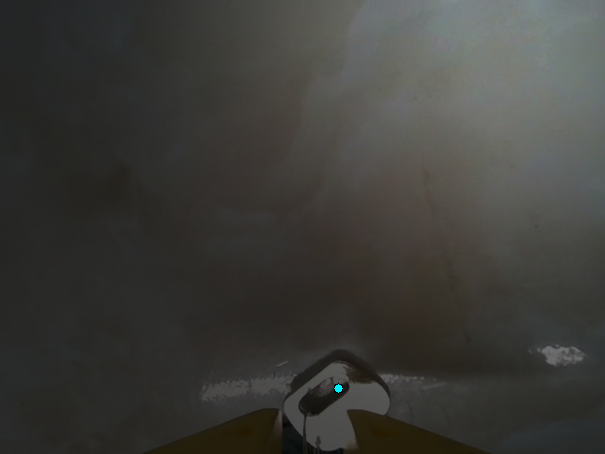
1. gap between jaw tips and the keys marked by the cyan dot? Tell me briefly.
1.8cm.
